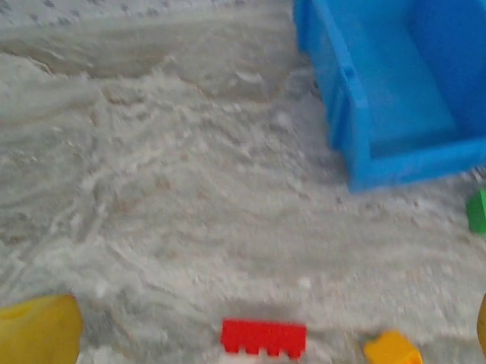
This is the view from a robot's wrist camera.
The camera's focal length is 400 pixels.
real length of the red brick at (264, 338)? I need it in inches. Digits only. 2.5
How wide does the red brick at (264, 338) measure? I need it in inches. Digits only. 0.9
Guess how far the red brick at (264, 338) is from the lens. I need it in inches. Digits only. 11.6
